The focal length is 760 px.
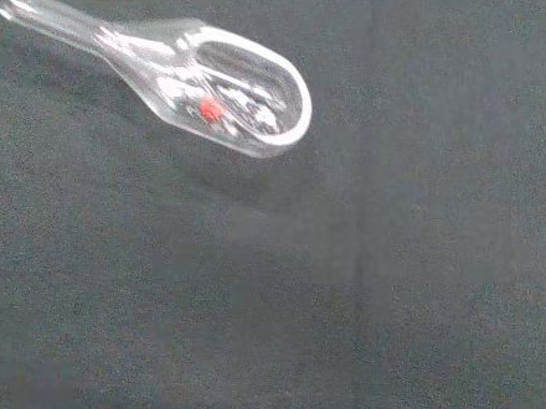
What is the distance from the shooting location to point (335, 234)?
270mm

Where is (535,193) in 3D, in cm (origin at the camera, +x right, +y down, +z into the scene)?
(10.3, -0.4, 29.3)

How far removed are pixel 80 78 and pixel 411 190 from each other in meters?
0.127

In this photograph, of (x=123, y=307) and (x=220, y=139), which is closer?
(x=123, y=307)

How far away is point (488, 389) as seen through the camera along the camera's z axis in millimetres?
260

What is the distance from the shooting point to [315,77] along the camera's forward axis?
0.959ft

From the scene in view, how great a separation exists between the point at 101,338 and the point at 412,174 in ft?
0.416

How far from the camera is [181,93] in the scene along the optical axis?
0.904 feet

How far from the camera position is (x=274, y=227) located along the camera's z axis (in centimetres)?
26.6

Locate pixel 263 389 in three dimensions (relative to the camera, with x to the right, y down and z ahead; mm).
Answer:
(-3, 59, 245)

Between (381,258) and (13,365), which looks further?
(381,258)

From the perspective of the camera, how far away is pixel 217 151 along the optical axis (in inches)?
10.71

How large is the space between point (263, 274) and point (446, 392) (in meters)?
0.074

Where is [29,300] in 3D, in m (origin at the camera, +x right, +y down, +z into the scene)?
(-0.075, 0.030, 0.241)

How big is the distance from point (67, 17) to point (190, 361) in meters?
0.132

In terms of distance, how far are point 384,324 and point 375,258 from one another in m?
0.024

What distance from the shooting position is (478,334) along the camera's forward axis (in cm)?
26.7

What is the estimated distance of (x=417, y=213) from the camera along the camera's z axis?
27.9 centimetres

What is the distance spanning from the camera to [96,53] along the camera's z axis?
27.7cm

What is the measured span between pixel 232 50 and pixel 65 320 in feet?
0.376
